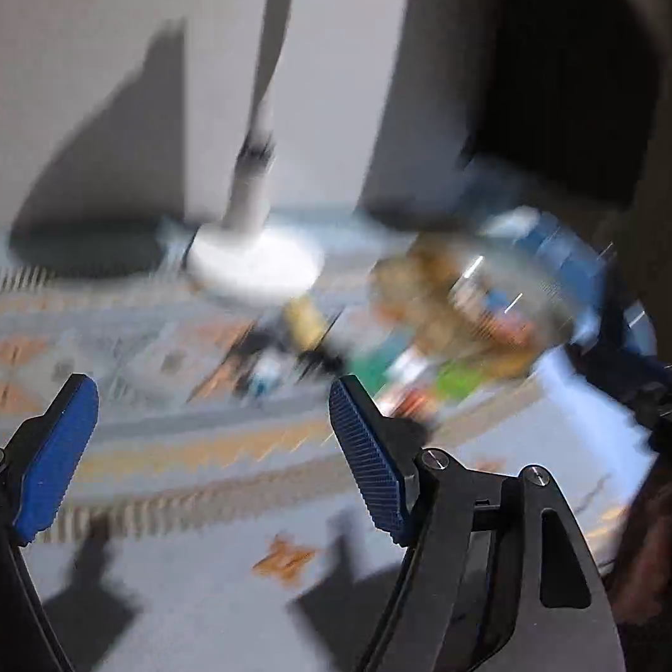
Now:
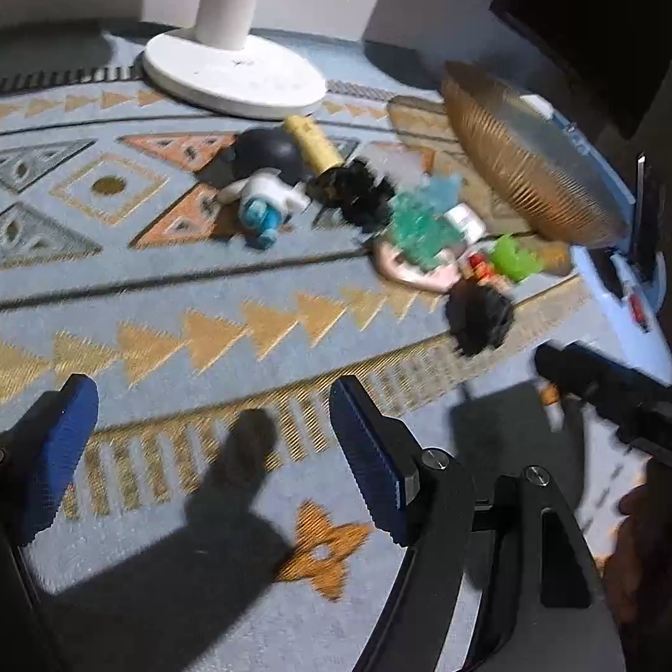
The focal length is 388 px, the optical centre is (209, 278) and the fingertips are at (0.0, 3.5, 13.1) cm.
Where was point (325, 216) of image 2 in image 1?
[308, 374]
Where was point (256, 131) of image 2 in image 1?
[265, 319]
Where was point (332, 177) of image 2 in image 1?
[316, 343]
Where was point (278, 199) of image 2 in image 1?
[278, 364]
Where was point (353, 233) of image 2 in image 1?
[326, 383]
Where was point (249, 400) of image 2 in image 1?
[245, 480]
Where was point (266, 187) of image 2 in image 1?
[271, 355]
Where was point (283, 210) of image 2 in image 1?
[281, 370]
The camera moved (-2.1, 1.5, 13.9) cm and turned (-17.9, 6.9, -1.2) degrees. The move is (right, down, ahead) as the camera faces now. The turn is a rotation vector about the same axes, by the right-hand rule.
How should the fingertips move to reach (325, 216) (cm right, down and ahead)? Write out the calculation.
Match in image 1: (308, 374)
Lens distortion: small
Without the rotation = (308, 374) rotated by (17.9, -6.9, 1.2) degrees = (256, 251)
Parallax in x = 256 − 325 = -69 px
Pixels from centre = 256 − 209 = 47 px
Depth = (focal length × move right − pixels from centre × move ahead) / parallax = (388 × (-2.1) − 47 × 13.9) / (-69) = (-814.8 − 653.3) / (-69) = -1468.1 / (-69) = 21.3 cm
Right of the camera ≈ 6.6 cm
Down from the camera ≈ -3.5 cm
From the fingertips = (right, down, depth) − fingertips = (6.6, -3.5, 21.3) − (0.0, 3.5, 13.1) = (6.6, -7.0, 8.2) cm
Would the fingertips close on that exact spot? no
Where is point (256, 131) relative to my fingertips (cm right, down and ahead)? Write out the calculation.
Match in image 1: (265, 319)
Lens distortion: too large to triangulate
Depth ≈ 19.3 cm
Right of the camera ≈ 2.4 cm
Down from the camera ≈ -7.7 cm
From the fingertips = (right, down, depth) − fingertips = (2.4, -7.7, 19.3) − (0.0, 3.5, 13.1) = (2.4, -11.2, 6.2) cm
Would the fingertips close on that exact spot? no
